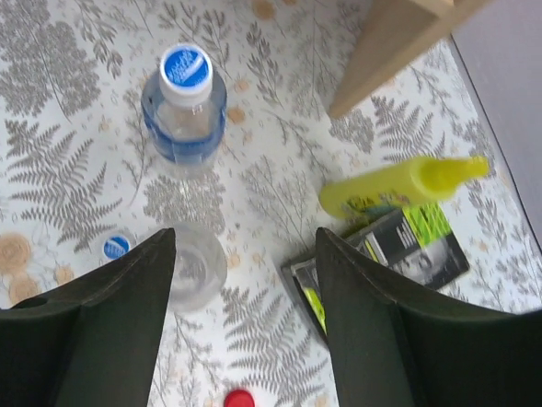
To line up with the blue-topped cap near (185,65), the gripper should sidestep left.
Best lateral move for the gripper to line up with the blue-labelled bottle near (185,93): left.
